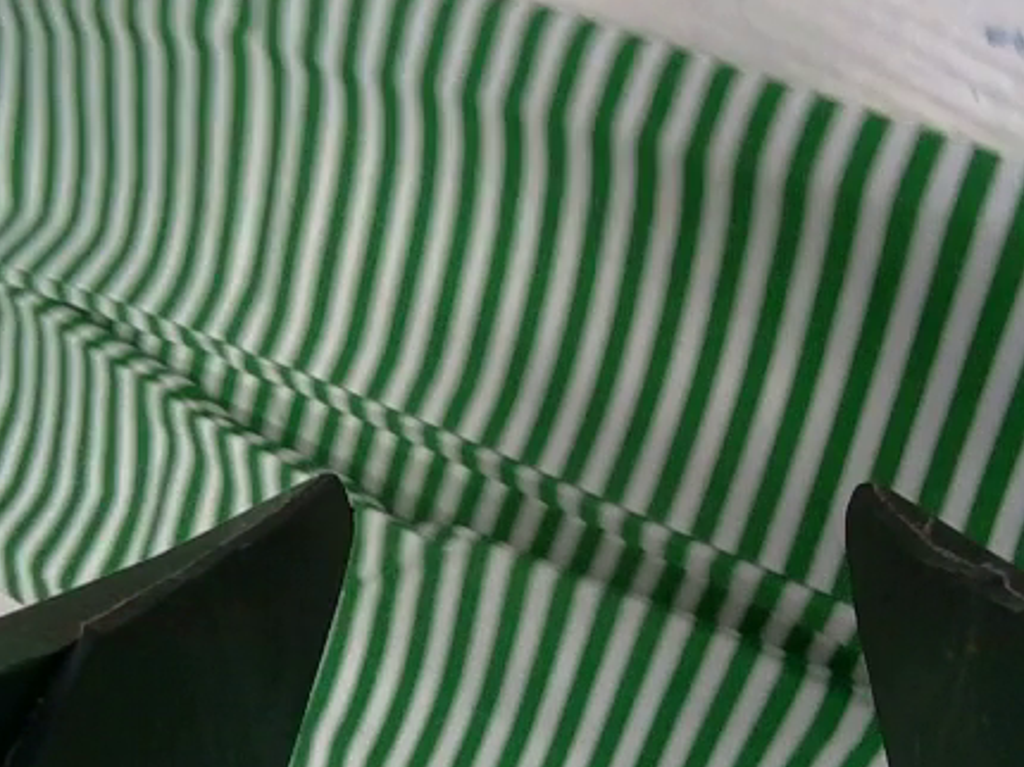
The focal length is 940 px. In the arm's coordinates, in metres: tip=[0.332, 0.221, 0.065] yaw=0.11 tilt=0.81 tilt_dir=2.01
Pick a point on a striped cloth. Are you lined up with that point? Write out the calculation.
Striped cloth: pixel (248, 203)
Going straight down, the gripper lands at: (678, 452)
Gap right in the picture ≈ -0.105 m
Gap up in the picture ≈ 0.053 m
Picture right, in the arm's axes = (cos(yaw), sin(yaw)) = (cos(0.11), sin(0.11)) = (0.994, 0.110)
Picture up, in the arm's axes = (-sin(yaw), cos(yaw)) = (-0.110, 0.994)
Move = gap right × picture right + gap up × picture up = -0.105 × (0.994, 0.110) + 0.053 × (-0.110, 0.994) = (-0.110, 0.041) m
Target = tip + move = (0.332, 0.221) + (-0.110, 0.041) = (0.222, 0.262) m
Distance to move = √((-0.110)² + 0.041²) = 0.117 m
Lined up (within 0.02 m)? 0.117 ≥ 0.02, so no
